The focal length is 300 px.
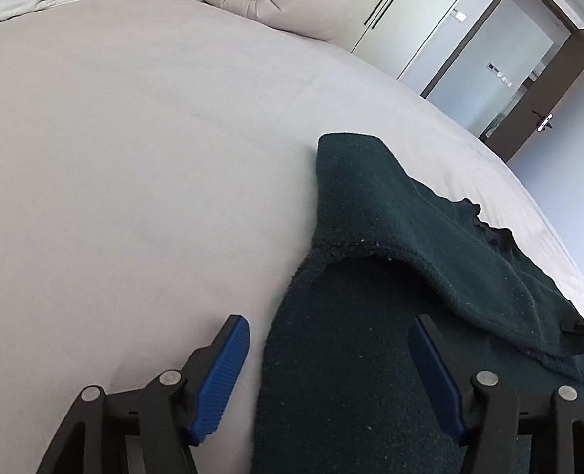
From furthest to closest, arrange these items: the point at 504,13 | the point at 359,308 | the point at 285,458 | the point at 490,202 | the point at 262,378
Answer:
1. the point at 504,13
2. the point at 490,202
3. the point at 359,308
4. the point at 262,378
5. the point at 285,458

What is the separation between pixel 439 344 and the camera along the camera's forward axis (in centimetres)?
8.4

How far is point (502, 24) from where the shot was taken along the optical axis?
219.7 centimetres

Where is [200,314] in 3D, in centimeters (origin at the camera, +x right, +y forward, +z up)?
(-3.9, 12.1, -3.3)

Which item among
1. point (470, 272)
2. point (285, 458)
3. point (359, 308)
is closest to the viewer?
point (285, 458)

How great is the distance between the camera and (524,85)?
9.045ft

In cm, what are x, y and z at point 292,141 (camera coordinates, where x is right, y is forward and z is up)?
(-0.1, 26.5, 8.7)

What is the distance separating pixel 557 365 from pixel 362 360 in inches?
9.76

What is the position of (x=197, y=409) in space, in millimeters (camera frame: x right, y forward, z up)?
(-26, 65, -44)

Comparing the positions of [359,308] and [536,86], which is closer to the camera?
[359,308]

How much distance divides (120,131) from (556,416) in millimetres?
257

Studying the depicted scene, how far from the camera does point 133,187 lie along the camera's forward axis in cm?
14.9

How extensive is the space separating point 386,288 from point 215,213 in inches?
4.20

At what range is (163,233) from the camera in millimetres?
140

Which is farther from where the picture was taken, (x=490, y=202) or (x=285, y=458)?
(x=490, y=202)

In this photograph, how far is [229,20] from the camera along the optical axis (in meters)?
0.611

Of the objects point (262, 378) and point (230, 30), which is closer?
point (262, 378)

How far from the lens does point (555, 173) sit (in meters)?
1.402

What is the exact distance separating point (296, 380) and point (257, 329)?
0.029 meters

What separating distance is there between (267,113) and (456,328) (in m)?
0.255

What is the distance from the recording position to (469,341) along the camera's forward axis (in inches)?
6.80

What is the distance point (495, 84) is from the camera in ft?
9.010

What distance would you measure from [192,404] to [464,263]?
0.231 metres
